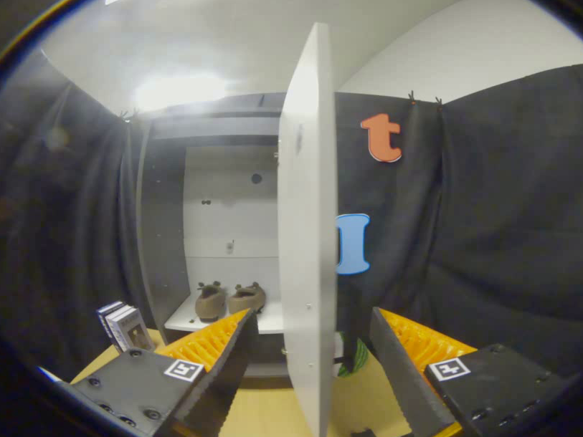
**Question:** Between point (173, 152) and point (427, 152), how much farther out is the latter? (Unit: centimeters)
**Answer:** around 15.4 cm

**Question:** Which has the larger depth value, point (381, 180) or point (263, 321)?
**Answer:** point (381, 180)

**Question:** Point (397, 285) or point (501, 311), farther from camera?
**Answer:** point (397, 285)

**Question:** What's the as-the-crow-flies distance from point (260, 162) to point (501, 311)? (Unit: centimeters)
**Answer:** around 107.3 cm

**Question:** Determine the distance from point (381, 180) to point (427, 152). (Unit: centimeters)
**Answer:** around 25.5 cm

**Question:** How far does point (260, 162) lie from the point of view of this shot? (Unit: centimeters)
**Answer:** around 82.4 cm

